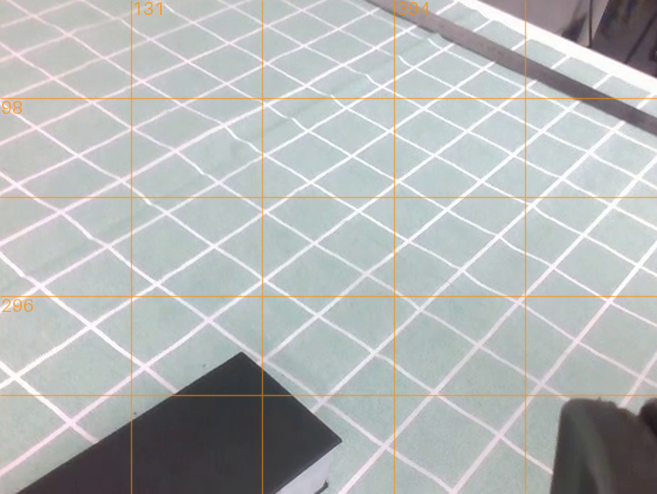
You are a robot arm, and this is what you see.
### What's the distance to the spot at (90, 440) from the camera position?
Looks like 386 millimeters.

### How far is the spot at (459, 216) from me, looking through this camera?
Roughly 554 millimeters from the viewpoint.

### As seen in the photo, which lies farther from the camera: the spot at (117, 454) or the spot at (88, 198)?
The spot at (88, 198), by depth.

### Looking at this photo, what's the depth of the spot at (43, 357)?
Approximately 416 millimeters.

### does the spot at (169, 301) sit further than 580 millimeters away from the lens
No

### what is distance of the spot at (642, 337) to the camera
Estimated at 498 millimeters.

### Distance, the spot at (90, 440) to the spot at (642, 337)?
311 millimeters or so.

